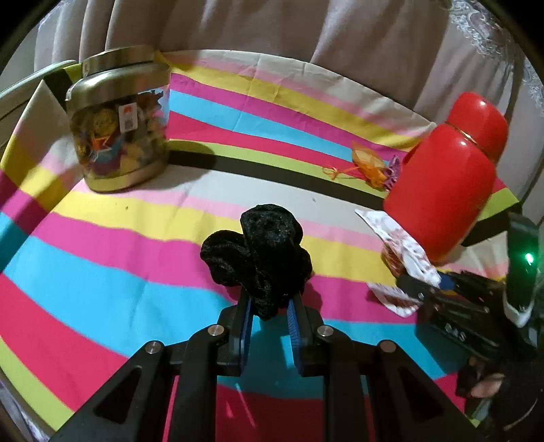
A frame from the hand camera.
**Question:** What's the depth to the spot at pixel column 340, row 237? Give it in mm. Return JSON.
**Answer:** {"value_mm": 223}

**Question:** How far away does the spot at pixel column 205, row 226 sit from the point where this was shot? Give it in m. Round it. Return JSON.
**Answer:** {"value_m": 0.19}

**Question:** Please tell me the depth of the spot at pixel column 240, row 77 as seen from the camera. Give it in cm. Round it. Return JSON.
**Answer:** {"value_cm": 35}

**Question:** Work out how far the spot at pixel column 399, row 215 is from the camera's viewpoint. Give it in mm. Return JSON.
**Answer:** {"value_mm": 237}

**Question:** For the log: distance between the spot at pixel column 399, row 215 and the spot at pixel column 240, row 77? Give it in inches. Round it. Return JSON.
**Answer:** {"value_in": 16}

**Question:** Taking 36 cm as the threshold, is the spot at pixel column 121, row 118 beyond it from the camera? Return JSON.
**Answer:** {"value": false}

